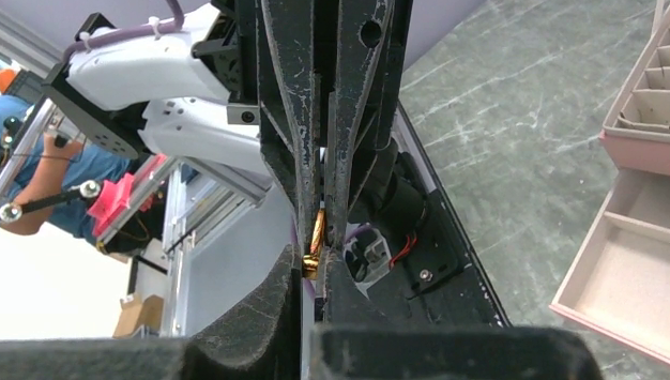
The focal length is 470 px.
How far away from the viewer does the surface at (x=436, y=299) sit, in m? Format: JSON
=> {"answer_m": 0.466}
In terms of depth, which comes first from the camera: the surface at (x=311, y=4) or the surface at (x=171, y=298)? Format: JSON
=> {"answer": "surface at (x=311, y=4)"}
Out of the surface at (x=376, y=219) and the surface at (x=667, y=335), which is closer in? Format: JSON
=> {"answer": "surface at (x=667, y=335)"}
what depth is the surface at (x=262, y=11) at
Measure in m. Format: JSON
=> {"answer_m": 0.179}
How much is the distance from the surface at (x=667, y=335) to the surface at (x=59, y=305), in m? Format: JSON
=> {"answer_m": 3.031}
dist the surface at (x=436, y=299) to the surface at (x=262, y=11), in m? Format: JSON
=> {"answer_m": 0.362}
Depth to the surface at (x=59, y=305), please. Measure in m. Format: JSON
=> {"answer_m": 2.662}
